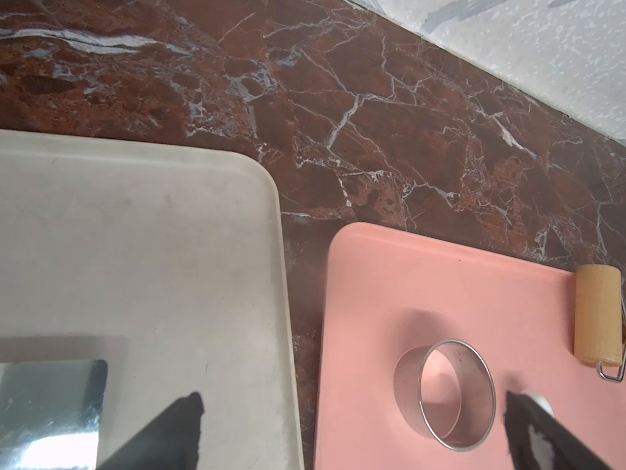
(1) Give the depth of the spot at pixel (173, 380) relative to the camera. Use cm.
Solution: The depth is 21.1 cm.
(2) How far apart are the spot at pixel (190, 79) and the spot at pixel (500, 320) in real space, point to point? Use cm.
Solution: Somewhere around 35.4 cm.
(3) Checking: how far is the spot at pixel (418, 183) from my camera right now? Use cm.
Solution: Somewhere near 33.2 cm.
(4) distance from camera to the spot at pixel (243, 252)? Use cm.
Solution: About 24.8 cm from the camera.
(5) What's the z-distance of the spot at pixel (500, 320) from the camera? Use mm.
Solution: Its depth is about 306 mm.
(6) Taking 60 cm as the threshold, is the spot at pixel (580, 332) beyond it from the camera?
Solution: no
